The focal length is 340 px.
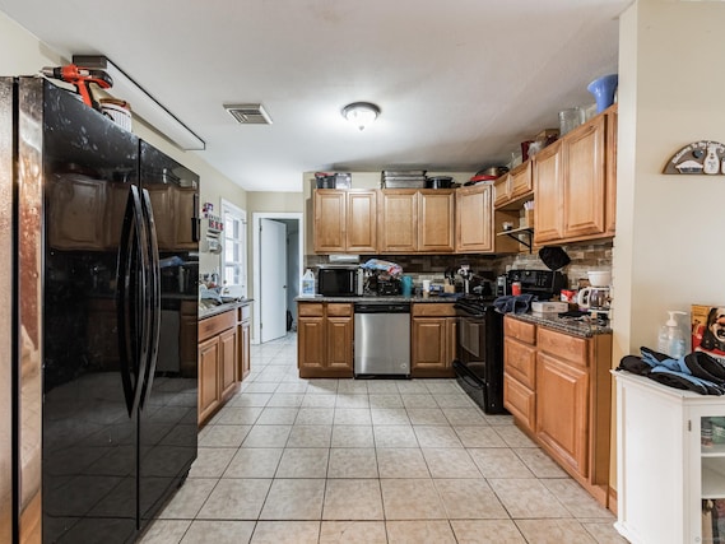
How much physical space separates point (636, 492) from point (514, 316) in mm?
1234

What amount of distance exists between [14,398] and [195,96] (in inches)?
85.4

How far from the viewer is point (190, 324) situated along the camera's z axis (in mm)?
1857

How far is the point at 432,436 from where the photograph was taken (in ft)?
8.04

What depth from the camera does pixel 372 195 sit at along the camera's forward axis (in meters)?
3.96

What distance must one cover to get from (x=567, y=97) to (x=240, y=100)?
7.75 ft

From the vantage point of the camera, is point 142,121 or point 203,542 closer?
point 203,542

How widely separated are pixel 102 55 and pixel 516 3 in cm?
221

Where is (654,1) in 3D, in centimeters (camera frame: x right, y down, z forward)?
(135, -126, 160)

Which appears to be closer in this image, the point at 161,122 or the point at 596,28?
the point at 596,28

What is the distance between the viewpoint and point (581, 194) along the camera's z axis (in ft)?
6.90

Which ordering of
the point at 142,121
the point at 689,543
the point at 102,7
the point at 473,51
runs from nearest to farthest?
the point at 689,543, the point at 102,7, the point at 473,51, the point at 142,121

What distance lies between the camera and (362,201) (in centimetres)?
395

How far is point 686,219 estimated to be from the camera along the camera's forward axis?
1607 mm

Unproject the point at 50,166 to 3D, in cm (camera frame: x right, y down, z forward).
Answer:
(-92, -31, 97)

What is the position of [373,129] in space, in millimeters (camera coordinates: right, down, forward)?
(98, -1261, 2984)

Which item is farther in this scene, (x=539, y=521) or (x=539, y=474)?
(x=539, y=474)

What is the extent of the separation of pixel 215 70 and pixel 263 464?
97.0 inches

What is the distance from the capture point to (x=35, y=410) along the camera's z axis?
96 cm

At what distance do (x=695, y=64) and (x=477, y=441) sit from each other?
7.92 ft

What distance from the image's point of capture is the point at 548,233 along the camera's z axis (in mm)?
2522

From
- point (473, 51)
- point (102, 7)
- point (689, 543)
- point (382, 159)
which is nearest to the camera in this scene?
point (689, 543)

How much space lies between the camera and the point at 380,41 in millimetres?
1825
